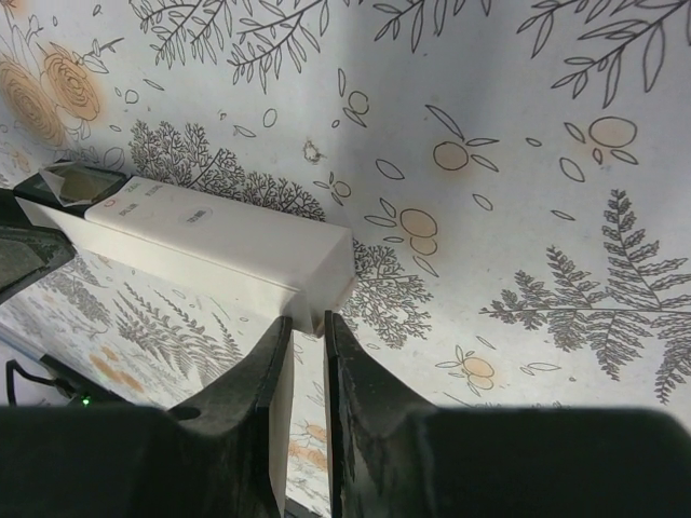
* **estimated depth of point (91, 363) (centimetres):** 44
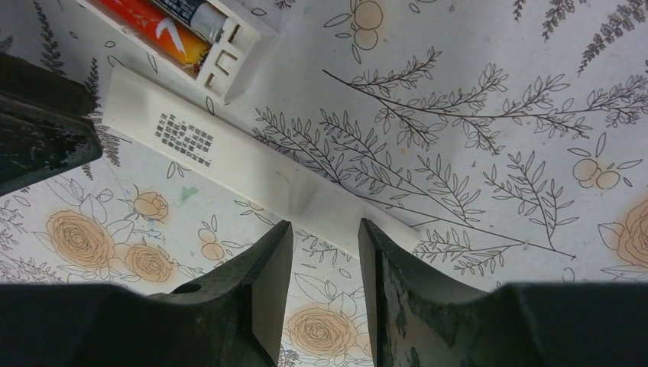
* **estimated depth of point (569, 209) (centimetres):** 14
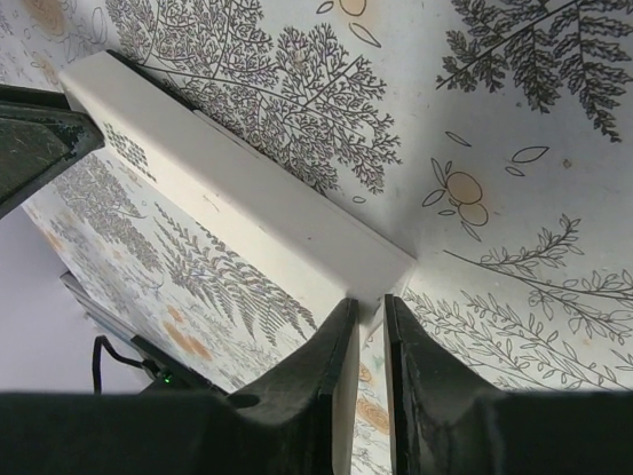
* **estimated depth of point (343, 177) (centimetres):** 16
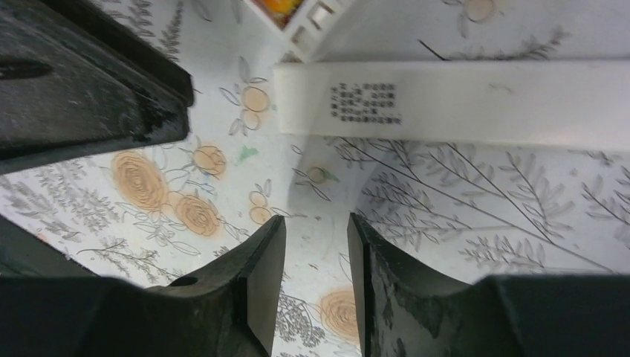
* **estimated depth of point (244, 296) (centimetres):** 7
